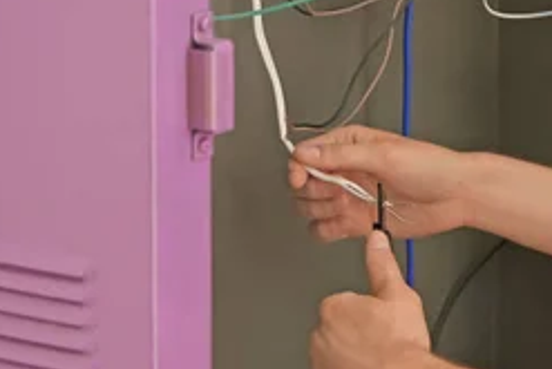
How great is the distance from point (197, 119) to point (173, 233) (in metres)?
0.09

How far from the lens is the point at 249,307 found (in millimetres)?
2141

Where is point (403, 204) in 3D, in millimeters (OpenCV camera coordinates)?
(129, 20, 1945)

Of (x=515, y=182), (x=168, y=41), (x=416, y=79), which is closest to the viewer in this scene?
(x=168, y=41)

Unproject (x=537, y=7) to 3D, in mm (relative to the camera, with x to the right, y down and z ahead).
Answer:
(339, -230, 2490)

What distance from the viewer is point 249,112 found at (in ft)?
6.80

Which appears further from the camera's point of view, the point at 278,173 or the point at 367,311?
the point at 278,173

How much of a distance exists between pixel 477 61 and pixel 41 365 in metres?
1.08

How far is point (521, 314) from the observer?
2.59 meters

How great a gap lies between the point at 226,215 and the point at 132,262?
603 mm

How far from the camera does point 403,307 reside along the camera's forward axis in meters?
1.63

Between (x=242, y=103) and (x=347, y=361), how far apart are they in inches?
19.7

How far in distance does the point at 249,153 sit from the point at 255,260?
13 centimetres

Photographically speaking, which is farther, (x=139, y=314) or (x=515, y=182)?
(x=515, y=182)

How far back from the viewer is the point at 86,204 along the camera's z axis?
1.51 metres

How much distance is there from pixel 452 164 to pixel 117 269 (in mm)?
521

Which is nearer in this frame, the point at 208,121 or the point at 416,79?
the point at 208,121

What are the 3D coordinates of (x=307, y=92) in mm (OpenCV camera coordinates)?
(35, -103, 2168)

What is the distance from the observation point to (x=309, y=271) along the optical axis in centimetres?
223

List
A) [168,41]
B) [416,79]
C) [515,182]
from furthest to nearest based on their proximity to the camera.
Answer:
[416,79], [515,182], [168,41]

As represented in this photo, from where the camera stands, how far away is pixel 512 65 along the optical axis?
253cm

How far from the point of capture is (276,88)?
192 centimetres

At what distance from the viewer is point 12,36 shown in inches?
60.4
